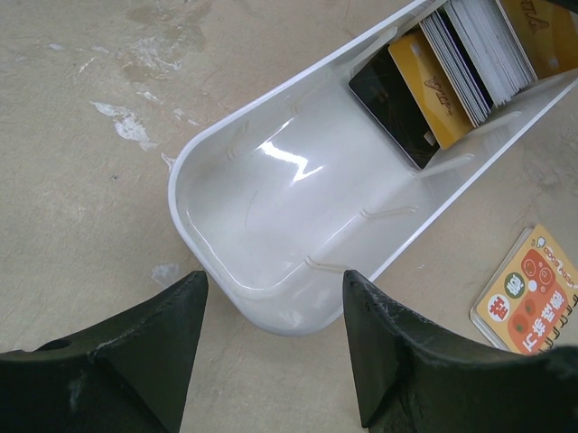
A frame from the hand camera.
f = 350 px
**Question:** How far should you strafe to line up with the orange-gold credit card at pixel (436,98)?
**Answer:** 11.5 centimetres to the right.

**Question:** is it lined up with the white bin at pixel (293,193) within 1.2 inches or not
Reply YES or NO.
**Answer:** NO.

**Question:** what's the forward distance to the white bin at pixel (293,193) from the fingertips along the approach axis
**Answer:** 9.6 centimetres.

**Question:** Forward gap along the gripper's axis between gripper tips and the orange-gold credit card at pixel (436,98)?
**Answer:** 15.8 centimetres.

